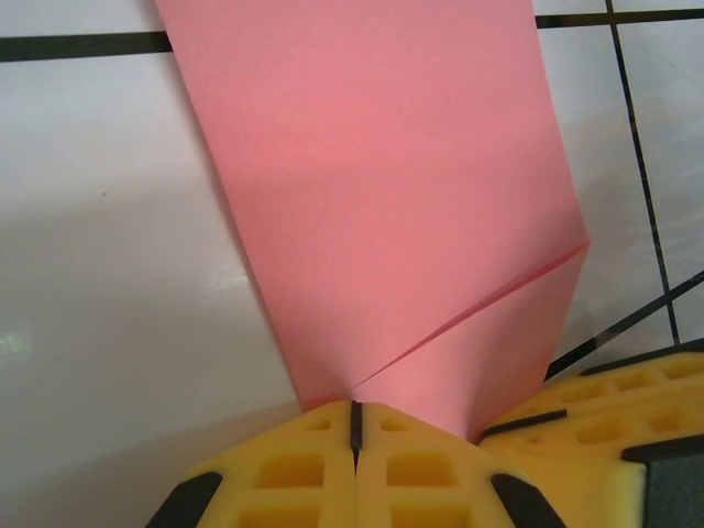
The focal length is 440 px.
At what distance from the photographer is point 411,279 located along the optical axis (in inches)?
4.17

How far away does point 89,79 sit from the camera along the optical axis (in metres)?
0.076

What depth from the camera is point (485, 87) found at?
0.391 ft

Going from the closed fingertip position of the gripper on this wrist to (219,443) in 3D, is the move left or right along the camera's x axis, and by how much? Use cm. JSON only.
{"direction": "left", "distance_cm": 2.7}

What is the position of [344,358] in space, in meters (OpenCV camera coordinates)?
(-0.001, 0.020, 0.097)

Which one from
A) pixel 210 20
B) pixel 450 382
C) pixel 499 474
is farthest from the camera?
pixel 450 382

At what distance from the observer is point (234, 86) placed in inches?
3.45

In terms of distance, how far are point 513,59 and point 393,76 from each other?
0.043 metres

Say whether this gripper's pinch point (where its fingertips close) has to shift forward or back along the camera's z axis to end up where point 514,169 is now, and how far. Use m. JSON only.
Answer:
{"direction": "forward", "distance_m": 0.029}

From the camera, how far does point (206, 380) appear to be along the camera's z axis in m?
0.084

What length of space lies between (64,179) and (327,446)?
6.4cm

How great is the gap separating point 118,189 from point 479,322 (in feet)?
0.293

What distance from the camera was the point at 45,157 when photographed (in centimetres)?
7.3

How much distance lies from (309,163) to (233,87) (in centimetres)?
2.1

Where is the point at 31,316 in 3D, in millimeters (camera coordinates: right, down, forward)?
(-53, 8, 71)

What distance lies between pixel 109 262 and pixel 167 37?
0.044 m

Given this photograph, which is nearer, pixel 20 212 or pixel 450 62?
pixel 20 212

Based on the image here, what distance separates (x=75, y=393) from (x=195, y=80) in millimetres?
61

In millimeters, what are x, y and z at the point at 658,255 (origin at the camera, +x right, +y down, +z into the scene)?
(111, -4, 156)

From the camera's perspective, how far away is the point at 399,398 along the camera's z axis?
0.339 ft

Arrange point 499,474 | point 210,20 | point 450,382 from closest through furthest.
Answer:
point 499,474, point 210,20, point 450,382

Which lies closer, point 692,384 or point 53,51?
point 53,51

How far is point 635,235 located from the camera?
0.490 feet

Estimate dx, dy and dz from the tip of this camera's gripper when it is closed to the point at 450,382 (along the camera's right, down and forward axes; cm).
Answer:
(2.4, -0.5, 1.7)

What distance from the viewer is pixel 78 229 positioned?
0.245 ft

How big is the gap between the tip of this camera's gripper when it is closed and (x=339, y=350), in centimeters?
1.6

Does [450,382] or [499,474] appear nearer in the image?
[499,474]
